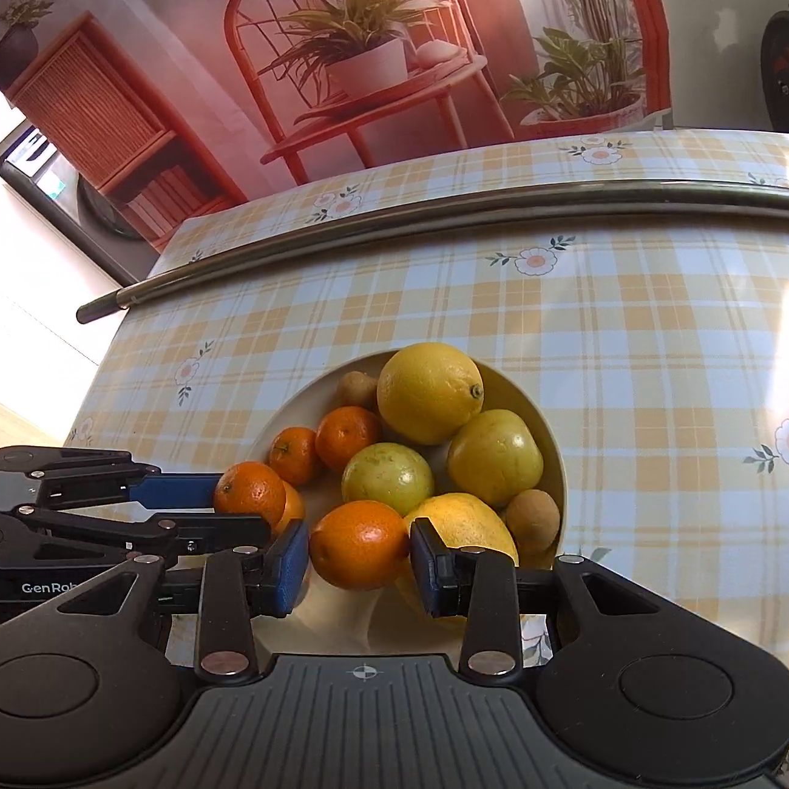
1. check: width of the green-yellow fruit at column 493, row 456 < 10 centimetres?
yes
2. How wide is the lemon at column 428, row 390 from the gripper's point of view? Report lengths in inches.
2.1 inches
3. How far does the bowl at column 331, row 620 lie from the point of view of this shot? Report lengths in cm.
23.3 centimetres
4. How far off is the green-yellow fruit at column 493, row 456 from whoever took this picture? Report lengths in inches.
7.9 inches
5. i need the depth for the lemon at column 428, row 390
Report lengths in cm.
21.9 centimetres
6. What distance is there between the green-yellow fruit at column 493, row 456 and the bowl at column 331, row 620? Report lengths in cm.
12.5 centimetres
